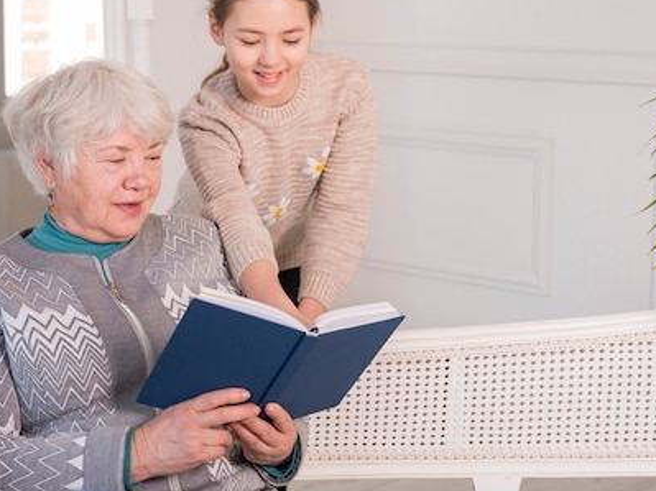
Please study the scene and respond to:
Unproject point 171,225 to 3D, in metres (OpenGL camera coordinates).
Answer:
(-0.22, 0.03, -1.98)

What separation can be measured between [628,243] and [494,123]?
0.52 m

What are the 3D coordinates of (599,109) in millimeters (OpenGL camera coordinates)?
(694, 349, -3469)

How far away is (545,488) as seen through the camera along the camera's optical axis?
3260mm

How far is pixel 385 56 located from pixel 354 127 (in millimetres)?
1676

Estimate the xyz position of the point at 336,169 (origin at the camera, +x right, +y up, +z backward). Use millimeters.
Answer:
(14, 127, -2300)

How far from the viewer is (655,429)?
2.09 metres

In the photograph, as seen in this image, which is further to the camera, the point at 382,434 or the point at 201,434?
the point at 382,434

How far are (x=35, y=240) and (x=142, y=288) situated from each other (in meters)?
0.16

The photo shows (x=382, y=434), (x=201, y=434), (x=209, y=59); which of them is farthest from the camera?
(x=209, y=59)

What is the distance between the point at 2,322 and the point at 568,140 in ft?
6.93

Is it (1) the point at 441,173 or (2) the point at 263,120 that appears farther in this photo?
(1) the point at 441,173

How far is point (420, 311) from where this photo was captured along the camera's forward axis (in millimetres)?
4045

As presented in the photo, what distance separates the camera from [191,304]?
1528 millimetres

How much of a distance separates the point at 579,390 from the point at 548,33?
166cm

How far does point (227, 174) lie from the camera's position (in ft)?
6.98

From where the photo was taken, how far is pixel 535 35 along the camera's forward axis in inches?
141

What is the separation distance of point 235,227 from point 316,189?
0.36 metres

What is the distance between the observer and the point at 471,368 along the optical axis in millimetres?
2094

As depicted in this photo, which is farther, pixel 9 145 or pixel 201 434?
pixel 9 145

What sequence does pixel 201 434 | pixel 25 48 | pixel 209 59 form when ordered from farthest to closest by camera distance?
1. pixel 209 59
2. pixel 25 48
3. pixel 201 434

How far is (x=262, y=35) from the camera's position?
213cm

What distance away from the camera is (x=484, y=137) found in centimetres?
374
